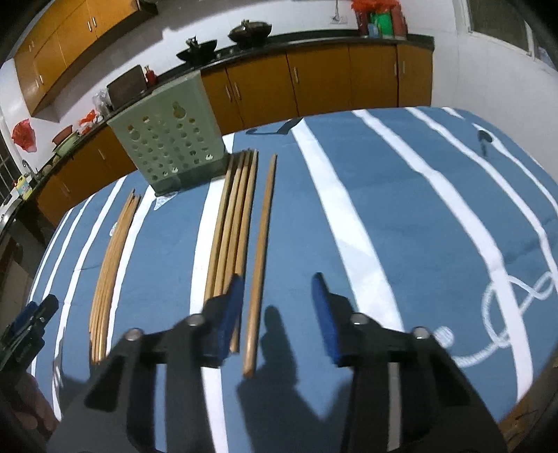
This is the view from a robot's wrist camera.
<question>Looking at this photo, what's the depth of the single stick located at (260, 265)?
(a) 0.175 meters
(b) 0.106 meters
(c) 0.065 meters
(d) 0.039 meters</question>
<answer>(a)</answer>
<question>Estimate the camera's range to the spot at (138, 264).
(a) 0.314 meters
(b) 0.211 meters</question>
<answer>(b)</answer>
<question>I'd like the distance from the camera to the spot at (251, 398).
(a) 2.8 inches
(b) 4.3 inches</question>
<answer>(b)</answer>
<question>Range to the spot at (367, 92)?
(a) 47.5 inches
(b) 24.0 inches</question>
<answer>(a)</answer>
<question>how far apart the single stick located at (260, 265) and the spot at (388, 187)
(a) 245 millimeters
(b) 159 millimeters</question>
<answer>(b)</answer>
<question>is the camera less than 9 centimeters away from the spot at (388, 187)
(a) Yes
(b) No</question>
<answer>(b)</answer>
